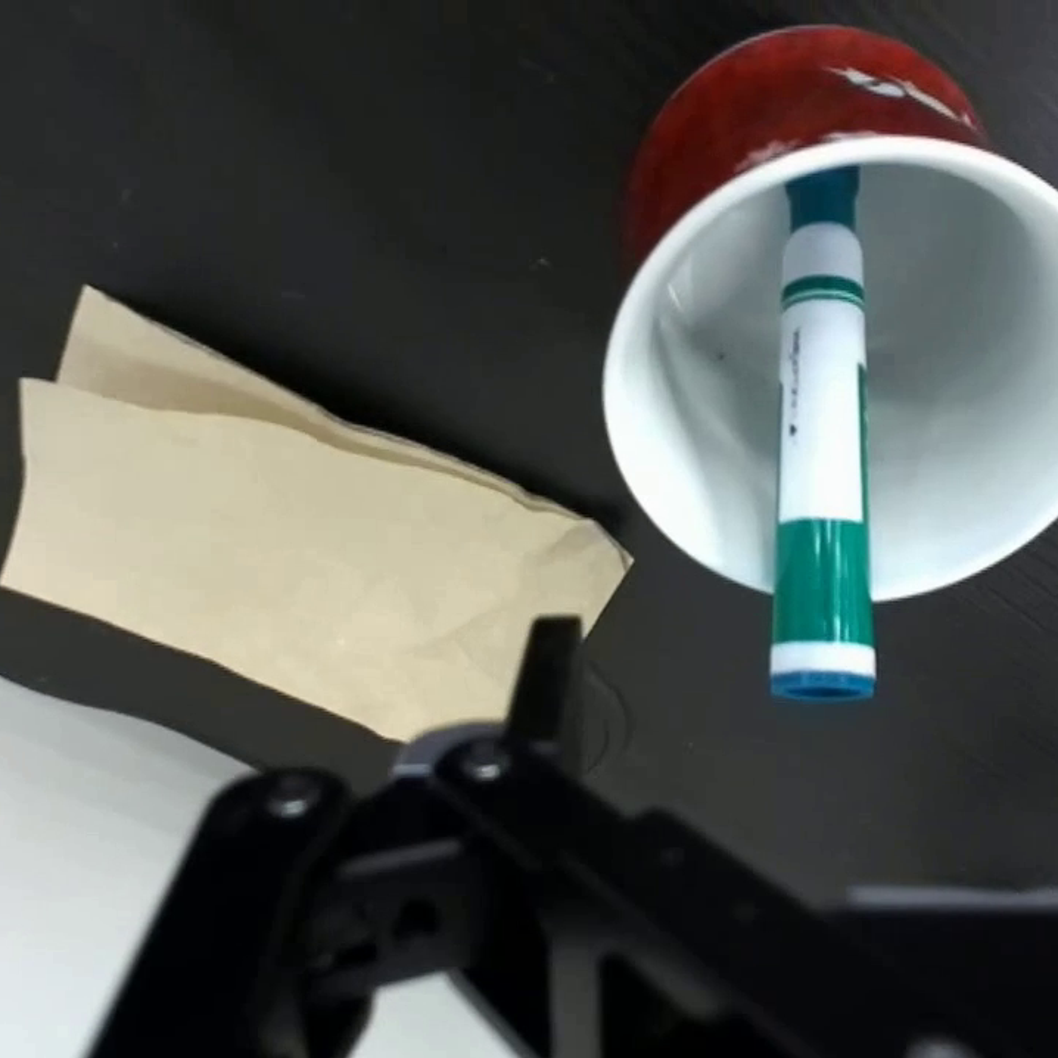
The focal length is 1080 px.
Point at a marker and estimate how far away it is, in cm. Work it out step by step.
Position in the image: (824, 441)
Edge pixels: (781, 434), (868, 434)
Size in the image = 868 - 781 = 87 px
Physical size: about 1.6 cm
Distance from the camera = focal length * physical size / size in the image = 1080 * 1.6 / 87 = 19.9 cm
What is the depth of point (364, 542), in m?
0.317
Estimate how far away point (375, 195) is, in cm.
26.4
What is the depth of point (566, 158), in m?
0.259
